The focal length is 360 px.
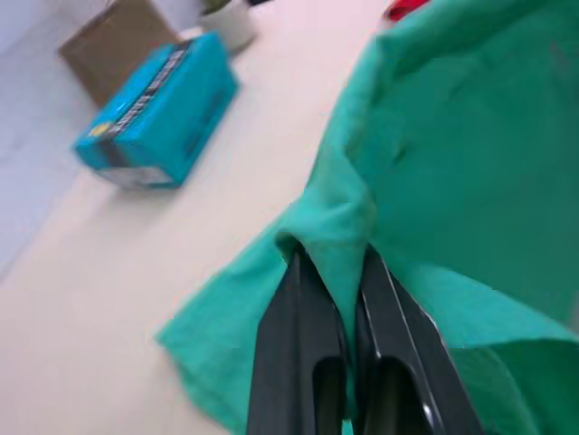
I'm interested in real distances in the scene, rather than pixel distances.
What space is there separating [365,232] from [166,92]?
1.394ft

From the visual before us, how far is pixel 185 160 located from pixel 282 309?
42.6cm

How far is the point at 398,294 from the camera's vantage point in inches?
2.63

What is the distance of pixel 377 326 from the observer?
0.201 ft

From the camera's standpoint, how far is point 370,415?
0.060 m

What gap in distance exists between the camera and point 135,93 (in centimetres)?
47.9

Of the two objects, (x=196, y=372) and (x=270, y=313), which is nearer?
(x=270, y=313)

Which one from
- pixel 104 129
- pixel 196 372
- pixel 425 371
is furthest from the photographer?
pixel 104 129

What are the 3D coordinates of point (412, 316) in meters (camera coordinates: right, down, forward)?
(0.022, 0.018, 0.063)

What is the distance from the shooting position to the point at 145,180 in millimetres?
468

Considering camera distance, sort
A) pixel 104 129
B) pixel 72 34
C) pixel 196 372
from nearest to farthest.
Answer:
pixel 196 372, pixel 104 129, pixel 72 34

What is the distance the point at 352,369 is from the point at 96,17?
0.759 m

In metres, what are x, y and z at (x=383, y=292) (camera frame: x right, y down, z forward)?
(0.018, 0.014, 0.067)

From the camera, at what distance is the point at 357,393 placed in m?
0.063

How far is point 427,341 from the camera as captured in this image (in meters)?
0.060

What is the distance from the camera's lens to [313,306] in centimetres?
6.3

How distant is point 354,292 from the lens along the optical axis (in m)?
0.067

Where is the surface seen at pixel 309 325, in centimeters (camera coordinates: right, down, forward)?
(0.3, 1.8, 6.0)

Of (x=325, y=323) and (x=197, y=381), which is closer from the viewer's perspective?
(x=325, y=323)
